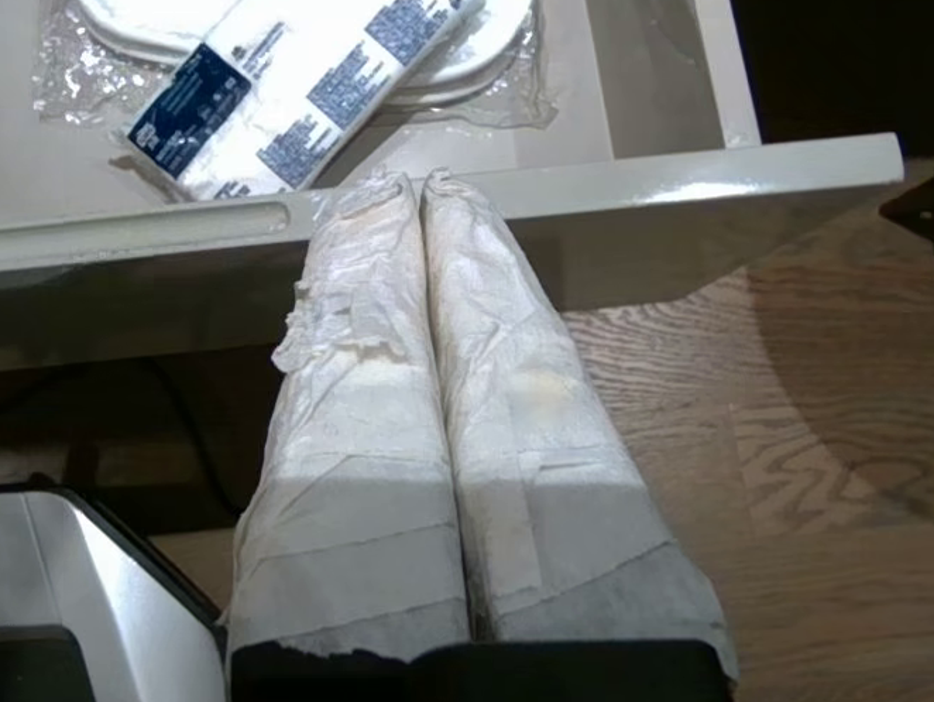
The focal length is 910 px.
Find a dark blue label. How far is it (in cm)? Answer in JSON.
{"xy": [205, 91], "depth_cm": 47.4}
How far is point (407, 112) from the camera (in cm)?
50.7
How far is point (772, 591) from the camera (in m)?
0.808
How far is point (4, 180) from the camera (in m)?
0.528
